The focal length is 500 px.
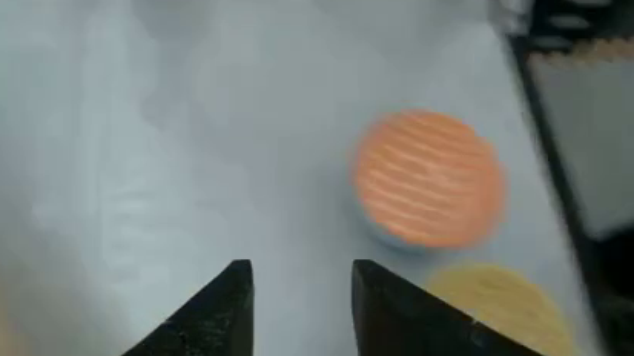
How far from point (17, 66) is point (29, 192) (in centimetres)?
14.1

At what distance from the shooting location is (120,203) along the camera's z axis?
1.387 feet

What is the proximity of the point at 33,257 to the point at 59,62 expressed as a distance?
202 millimetres

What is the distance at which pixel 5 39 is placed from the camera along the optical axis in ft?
1.566

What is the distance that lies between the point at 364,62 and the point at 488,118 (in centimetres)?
13.5

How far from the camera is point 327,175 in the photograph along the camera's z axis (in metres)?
0.463

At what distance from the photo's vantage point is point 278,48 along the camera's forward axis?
20.36 inches

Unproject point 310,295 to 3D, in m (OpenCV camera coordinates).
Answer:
(-0.006, 0.098, 0.413)

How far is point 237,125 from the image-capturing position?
472 millimetres

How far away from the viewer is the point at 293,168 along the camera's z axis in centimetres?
46.1

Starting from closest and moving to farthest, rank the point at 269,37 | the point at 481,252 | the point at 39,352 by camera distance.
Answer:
1. the point at 39,352
2. the point at 481,252
3. the point at 269,37

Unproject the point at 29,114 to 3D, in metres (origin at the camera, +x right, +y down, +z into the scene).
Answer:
(-0.274, -0.061, 0.446)

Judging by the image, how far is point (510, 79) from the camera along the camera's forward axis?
539 millimetres

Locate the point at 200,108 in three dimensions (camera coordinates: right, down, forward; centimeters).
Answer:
(-11.4, -6.8, 47.5)

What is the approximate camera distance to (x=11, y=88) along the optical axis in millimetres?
455

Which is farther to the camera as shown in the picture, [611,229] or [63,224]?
[611,229]

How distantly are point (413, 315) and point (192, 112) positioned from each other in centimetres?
42.4

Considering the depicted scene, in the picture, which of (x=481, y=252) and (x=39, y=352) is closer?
(x=39, y=352)

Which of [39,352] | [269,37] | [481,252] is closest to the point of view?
[39,352]

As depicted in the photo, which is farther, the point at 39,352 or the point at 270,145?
the point at 270,145

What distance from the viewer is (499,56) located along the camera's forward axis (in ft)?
1.808

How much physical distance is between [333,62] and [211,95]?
13.1 cm

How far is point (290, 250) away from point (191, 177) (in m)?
0.112
